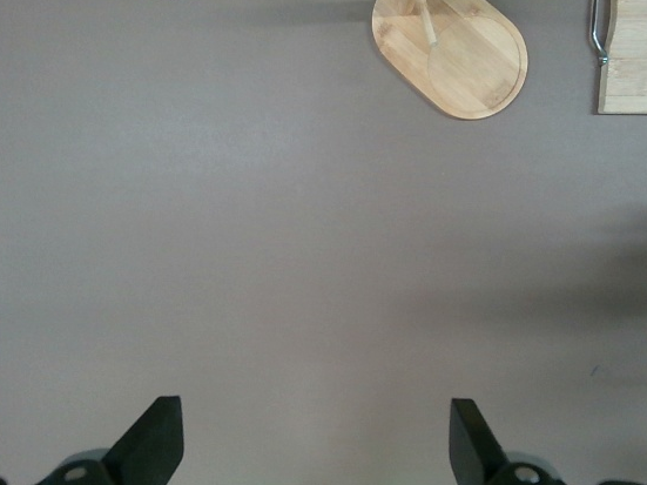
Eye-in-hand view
Question: I want to know how far pixel 15,264 is from the camera. Answer in cm. Format: JSON
Answer: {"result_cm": 68.0}

Question: Would pixel 141,280 be more than 30 centimetres from the camera in this shot? Format: JSON
Answer: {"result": true}

Question: Looking at this photo, what's the depth of pixel 276,381, in cm? Format: JSON
Answer: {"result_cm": 67.1}

Question: Camera-to-pixel 489,316 range, in cm? Format: JSON
Answer: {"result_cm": 63.3}

Question: How far apart, point to point, are pixel 141,280 and pixel 179,255, in cm? Format: JSON
Answer: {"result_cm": 6.8}

